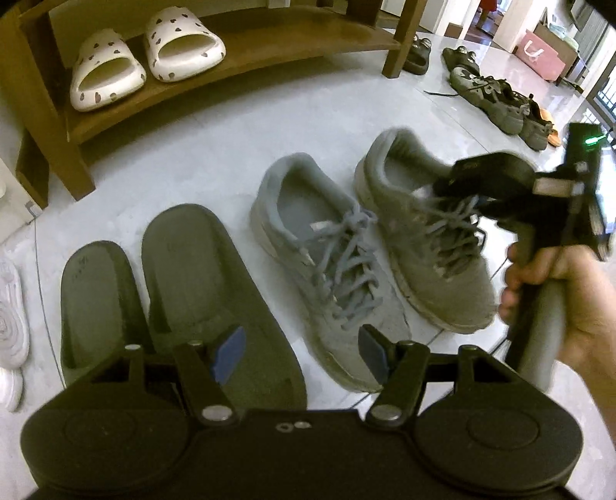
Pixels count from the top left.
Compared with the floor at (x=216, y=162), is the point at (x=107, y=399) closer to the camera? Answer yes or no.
yes
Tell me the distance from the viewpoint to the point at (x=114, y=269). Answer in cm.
25.3
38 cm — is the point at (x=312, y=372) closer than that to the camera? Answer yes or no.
yes
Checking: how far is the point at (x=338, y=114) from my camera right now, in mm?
436
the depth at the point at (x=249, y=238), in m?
0.317
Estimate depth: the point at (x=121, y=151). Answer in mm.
357
